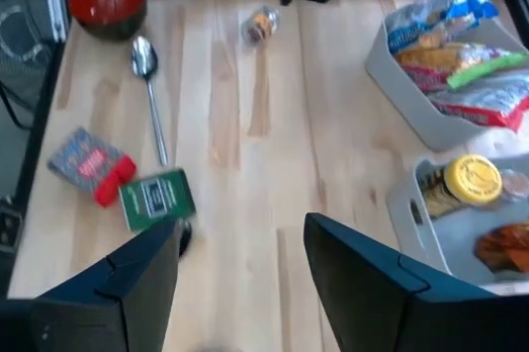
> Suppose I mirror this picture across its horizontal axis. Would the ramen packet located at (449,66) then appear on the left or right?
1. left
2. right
2. right
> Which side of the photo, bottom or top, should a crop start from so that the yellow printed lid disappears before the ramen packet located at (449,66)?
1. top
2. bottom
2. bottom
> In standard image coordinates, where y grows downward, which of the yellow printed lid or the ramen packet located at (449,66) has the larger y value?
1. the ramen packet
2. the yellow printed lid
2. the yellow printed lid
